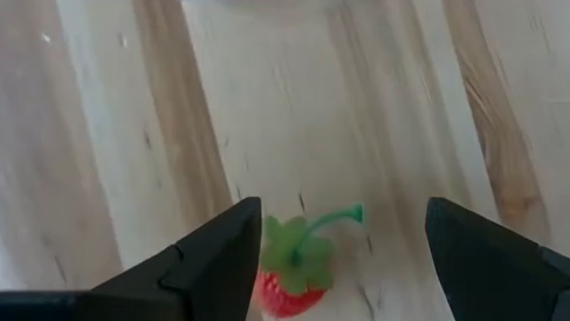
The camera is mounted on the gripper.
what depth is the loose strawberry at (290,277) at
Tell me briefly.

Roughly 13.4 centimetres from the viewpoint.

Let me know the depth of the point at (93,124). Tell me briefly.

Estimated at 14.3 centimetres.

Measured from the camera, is the point at (213,11) farther than the point at (517,270)? (Y/N)

Y.

What's the distance to the point at (404,307) from the camera position? Tell me briefly.

13.2 centimetres.

Would the point at (231,252) be more than 10 centimetres from the camera in this shot? (Y/N)

N.

